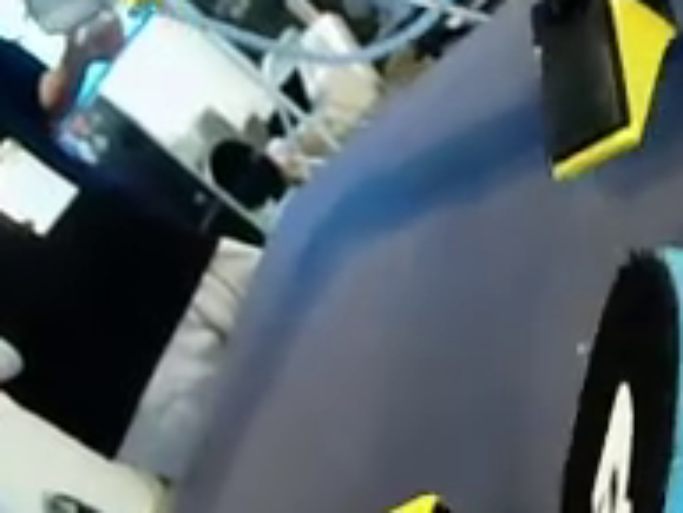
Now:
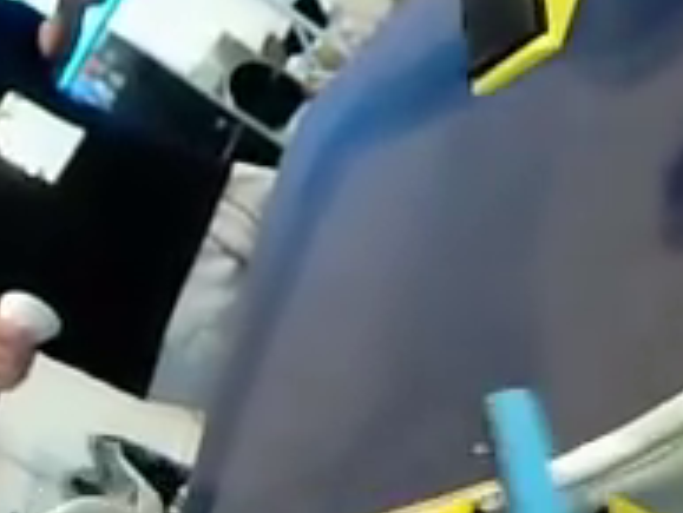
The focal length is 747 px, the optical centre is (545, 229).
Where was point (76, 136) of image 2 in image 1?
[69, 191]
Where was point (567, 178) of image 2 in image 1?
[562, 278]
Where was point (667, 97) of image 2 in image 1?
[659, 208]
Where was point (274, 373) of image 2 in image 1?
[258, 444]
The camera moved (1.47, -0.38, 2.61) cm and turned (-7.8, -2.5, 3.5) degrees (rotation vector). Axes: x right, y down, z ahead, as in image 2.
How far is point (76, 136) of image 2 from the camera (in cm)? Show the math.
Same point in image 1: (69, 191)
Lens distortion: too large to triangulate
Estimated depth ~ 83.3 cm
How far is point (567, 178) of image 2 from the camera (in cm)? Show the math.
Same point in image 1: (562, 278)
Lens distortion: small
With the camera's turn undone = (562, 278) rotated by (7.8, 2.5, -3.5) degrees = (595, 174)
Parallax in x = 595 - 567 = 28 px
Pixels from centre = 595 - 545 = 50 px
Depth = (focal length * move right - pixels from centre * move ahead) / parallax = (747 * 1.47 - 50 * 2.61) / 28 = (1098.09 - 130.5) / 28 = 967.59 / 28 = 34.6 cm
